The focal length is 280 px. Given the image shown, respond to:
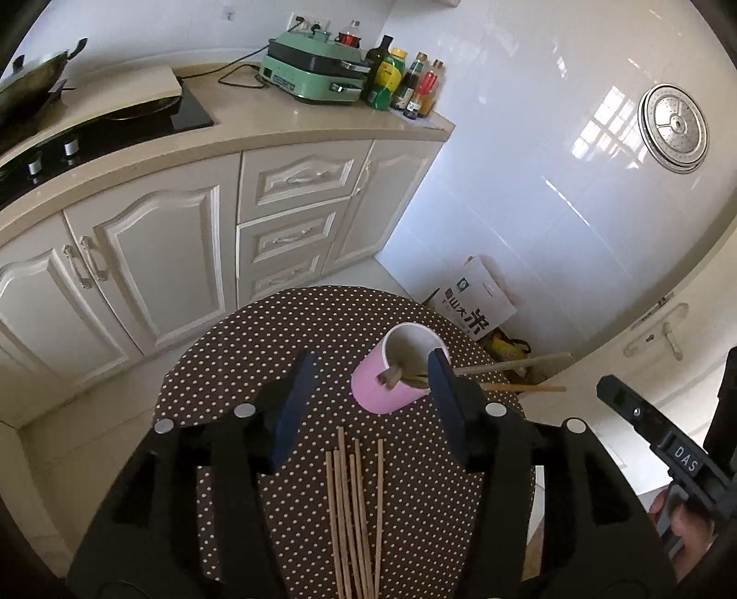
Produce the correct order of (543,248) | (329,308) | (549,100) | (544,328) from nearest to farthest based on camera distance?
(329,308), (549,100), (543,248), (544,328)

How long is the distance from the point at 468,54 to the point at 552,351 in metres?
1.237

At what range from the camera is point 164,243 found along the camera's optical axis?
520mm

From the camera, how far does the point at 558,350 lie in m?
0.976

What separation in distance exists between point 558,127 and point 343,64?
2.321 ft

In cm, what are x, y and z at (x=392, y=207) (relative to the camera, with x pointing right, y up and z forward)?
(9.7, 33.3, 119.4)

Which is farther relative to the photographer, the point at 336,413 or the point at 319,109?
the point at 319,109

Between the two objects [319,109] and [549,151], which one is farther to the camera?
[549,151]

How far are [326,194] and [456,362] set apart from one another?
0.618 m

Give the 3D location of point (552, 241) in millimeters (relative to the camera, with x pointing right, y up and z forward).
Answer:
(655, 157, 866)

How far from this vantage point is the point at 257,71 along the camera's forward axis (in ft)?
2.481

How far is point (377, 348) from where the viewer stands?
0.962ft

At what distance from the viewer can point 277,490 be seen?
0.238 metres

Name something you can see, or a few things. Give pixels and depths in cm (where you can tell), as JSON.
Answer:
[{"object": "green cooker", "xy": [313, 69], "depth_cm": 58.9}, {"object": "round brown polka-dot table", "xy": [221, 369], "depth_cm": 30.1}, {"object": "rice bag", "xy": [483, 304], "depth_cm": 98.2}, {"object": "pink cup", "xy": [393, 395]}]

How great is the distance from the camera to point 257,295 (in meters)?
1.002

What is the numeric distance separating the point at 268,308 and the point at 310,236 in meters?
0.610

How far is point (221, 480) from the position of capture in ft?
0.155

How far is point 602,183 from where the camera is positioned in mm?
654
